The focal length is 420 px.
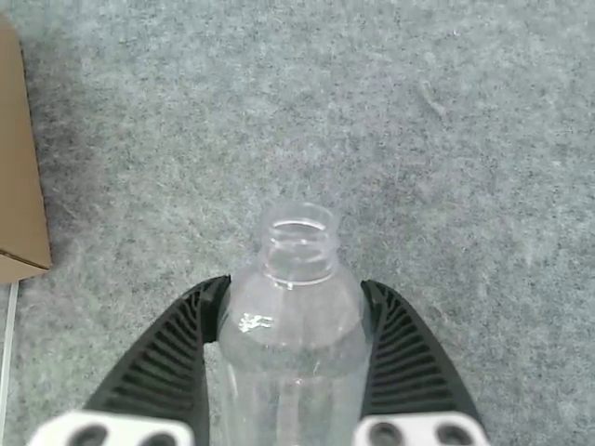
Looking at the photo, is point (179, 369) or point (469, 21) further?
point (469, 21)

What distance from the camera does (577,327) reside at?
21.8 centimetres

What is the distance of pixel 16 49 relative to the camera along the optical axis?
0.815 ft

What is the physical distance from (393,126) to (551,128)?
10.0 cm

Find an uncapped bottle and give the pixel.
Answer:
(295, 357)

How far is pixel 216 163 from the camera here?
0.24m

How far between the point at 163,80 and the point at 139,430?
237mm

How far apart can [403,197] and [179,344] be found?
0.17 meters

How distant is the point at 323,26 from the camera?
0.28m

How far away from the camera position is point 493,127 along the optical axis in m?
0.26

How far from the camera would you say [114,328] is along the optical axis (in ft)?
0.68

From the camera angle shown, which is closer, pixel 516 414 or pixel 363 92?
pixel 516 414

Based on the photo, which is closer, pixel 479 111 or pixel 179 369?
pixel 179 369

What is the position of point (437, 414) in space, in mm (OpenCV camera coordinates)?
(24, 35, 78)

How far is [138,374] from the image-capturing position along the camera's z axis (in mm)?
90

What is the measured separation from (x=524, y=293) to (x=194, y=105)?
0.712ft

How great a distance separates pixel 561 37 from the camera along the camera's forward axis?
11.49 inches

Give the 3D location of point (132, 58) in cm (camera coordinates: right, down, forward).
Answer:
(-11.1, -10.7, 26.9)
